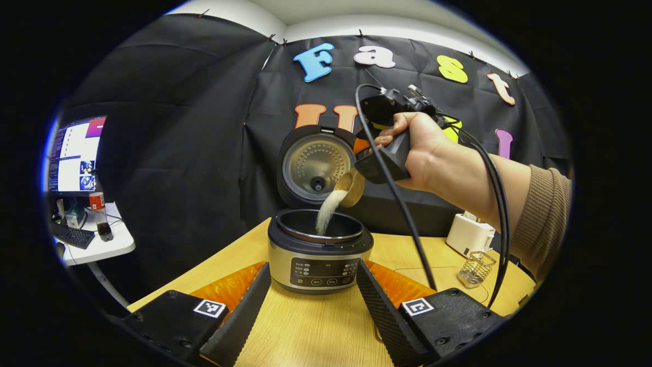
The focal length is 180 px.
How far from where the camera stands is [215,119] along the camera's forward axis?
0.663 metres

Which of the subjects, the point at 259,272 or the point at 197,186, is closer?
the point at 259,272

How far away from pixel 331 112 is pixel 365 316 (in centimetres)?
82.2

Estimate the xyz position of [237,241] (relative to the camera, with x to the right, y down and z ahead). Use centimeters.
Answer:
(-27.2, 20.1, 46.6)

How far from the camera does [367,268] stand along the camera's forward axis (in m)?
0.126

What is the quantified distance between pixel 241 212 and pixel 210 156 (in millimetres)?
355

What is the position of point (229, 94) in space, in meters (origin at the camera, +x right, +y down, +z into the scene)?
(-0.483, -0.529, 0.689)

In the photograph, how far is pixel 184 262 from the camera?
1.858 ft

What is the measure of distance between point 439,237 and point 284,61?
139.7 cm

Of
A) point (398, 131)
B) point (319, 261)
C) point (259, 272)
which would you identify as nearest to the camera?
point (259, 272)

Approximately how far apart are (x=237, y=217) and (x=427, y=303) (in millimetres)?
911

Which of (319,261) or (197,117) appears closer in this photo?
(319,261)

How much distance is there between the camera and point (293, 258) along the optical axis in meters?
0.240

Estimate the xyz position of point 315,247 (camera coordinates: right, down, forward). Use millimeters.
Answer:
(-16, 111, 253)

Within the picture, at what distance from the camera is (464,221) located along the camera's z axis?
0.507 metres

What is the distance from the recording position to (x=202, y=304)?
54 mm

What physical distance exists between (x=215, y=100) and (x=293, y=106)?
39.9cm

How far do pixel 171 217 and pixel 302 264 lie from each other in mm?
718

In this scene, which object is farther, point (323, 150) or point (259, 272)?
point (323, 150)

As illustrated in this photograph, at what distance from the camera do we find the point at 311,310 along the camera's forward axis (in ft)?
0.735

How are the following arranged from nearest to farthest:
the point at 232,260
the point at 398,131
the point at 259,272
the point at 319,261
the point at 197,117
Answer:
the point at 259,272
the point at 398,131
the point at 319,261
the point at 232,260
the point at 197,117

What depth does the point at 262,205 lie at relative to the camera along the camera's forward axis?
0.819 meters

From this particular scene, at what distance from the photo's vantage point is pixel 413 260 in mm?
454
